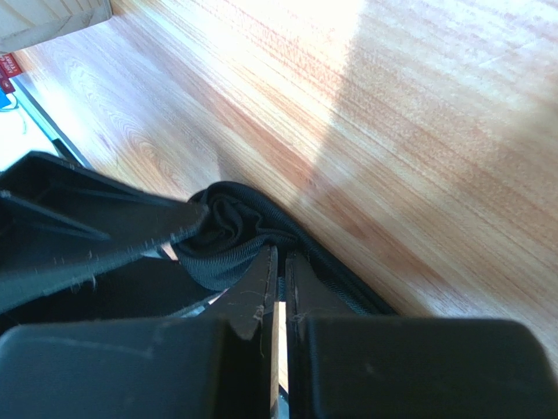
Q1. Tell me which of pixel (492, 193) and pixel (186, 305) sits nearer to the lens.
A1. Pixel (492, 193)

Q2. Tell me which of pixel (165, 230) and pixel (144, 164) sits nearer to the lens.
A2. Pixel (165, 230)

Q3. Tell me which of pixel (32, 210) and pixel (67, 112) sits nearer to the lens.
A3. Pixel (32, 210)

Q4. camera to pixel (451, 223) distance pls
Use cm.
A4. 8.6cm

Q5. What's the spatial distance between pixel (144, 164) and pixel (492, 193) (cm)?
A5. 23.6cm

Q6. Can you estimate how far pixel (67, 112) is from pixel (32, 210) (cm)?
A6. 28.0cm

